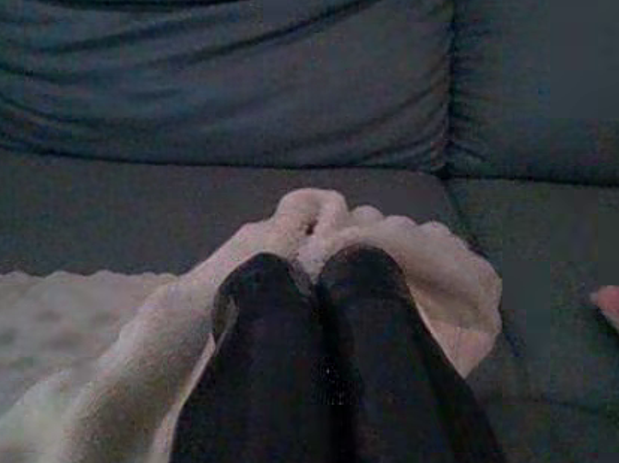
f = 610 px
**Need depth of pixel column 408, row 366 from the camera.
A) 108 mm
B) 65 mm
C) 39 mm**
B

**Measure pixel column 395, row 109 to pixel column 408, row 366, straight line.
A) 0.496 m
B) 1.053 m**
A

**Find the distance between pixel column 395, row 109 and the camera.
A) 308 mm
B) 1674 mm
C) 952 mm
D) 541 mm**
D

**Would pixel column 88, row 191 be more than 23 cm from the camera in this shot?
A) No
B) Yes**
B

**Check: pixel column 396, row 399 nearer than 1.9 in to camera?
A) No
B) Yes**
A

